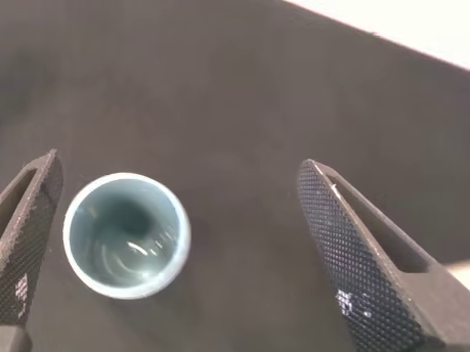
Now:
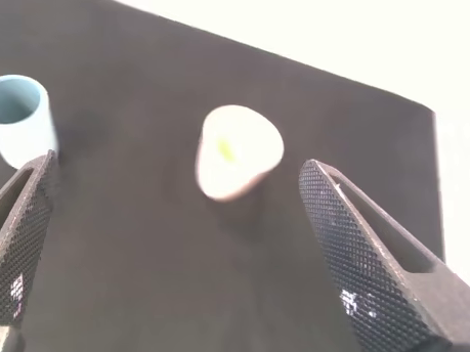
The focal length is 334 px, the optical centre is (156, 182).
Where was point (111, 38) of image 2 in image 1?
[238, 49]
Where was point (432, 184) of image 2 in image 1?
out of view
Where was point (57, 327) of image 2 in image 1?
out of view
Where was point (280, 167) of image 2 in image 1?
out of view
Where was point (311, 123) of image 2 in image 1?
out of view
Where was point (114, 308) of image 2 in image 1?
out of view
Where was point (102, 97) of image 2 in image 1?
[231, 155]
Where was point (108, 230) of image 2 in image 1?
out of view
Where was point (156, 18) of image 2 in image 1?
[302, 15]
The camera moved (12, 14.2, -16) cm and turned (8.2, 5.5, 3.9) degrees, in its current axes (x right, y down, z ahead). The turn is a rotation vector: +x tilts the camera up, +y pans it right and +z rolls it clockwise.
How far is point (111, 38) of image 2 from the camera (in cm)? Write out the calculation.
In image 1: (238, 49)
Lens distortion: small
Without the rotation = (238, 49) rotated by (-8.2, -5.5, -3.9) degrees = (195, 100)
Shift in x = 195 − 111 = 84 px
Pixels from centre = 195 − 156 = 39 px
Depth = (focal length × move right − pixels from centre × move ahead) ÷ shift = (334 × 12 − 39 × (-16)) ÷ 84 = (4008 − (-624)) ÷ 84 = 4632 ÷ 84 = 55.1 cm
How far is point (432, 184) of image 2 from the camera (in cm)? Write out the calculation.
In image 1: out of view, so can't triangulate
Depth ≈ 47.8 cm
